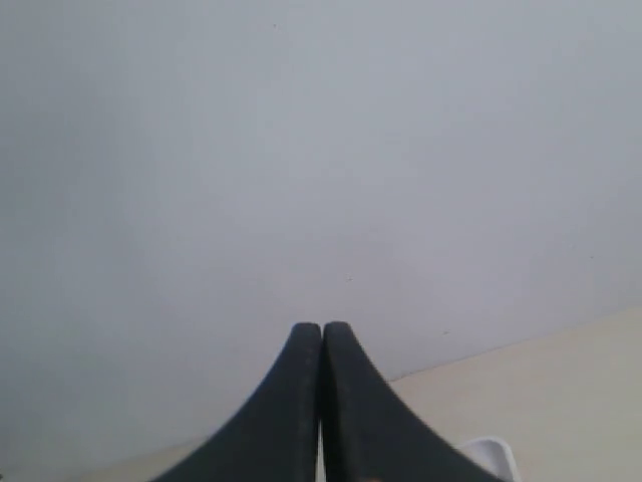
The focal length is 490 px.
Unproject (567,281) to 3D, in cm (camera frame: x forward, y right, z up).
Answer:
(63.0, 31.3, -7.5)

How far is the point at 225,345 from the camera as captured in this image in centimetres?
79.1

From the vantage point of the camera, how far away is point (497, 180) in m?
0.61

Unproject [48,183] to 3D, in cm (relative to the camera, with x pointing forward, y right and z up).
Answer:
(77.6, -42.1, 6.1)

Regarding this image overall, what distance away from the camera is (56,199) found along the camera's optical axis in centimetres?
78.2

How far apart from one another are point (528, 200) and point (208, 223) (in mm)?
438

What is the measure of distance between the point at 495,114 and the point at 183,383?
63.9cm

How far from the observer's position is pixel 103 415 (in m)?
0.90

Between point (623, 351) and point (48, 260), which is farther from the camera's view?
point (48, 260)

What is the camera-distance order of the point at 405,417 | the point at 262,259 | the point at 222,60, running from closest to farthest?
the point at 405,417 < the point at 222,60 < the point at 262,259

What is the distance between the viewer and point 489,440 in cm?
50.8

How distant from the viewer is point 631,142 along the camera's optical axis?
56.4cm

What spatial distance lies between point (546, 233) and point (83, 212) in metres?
0.67

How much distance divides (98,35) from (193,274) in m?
0.36

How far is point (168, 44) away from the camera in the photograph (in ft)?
2.16

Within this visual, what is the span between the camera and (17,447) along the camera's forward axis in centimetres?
98.8

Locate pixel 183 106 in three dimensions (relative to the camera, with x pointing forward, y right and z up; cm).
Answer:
(68.3, -18.7, 15.9)

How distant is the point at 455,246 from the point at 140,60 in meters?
0.49

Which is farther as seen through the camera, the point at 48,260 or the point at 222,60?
the point at 48,260

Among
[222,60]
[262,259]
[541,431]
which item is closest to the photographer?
[541,431]

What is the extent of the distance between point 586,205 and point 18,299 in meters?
0.90

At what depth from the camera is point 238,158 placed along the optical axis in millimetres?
687

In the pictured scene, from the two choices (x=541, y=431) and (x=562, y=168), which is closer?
(x=541, y=431)
